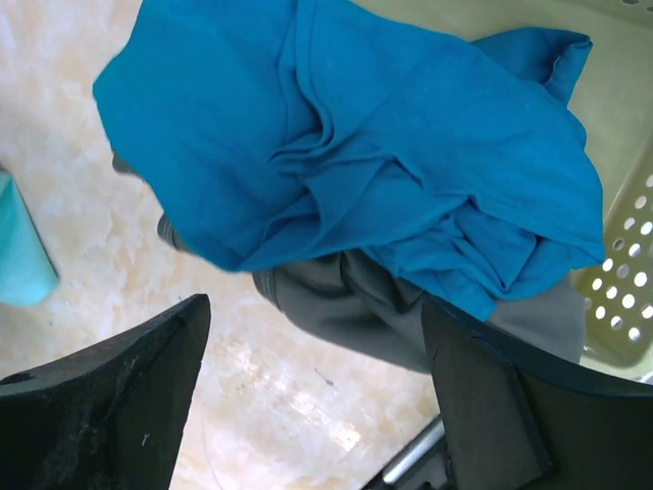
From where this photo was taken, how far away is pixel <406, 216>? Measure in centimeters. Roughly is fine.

About 19 cm.

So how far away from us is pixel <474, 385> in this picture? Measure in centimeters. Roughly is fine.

About 10 cm.

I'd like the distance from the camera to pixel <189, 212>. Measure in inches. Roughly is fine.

About 8 in.

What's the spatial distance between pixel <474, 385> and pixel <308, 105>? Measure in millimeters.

About 149 mm.

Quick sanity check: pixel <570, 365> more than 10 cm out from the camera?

No.

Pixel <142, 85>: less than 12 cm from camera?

No.

